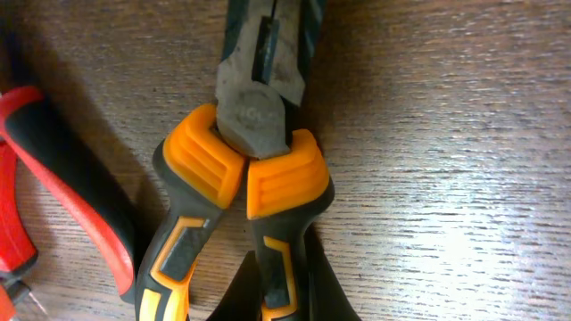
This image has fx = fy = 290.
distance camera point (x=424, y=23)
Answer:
Approximately 2.4 in
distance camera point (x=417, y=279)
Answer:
Approximately 3.6 in
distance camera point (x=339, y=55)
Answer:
Approximately 2.6 in
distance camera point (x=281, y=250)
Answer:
Approximately 2.8 in
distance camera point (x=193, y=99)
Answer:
Approximately 3.1 in
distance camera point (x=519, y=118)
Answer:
Approximately 2.6 in
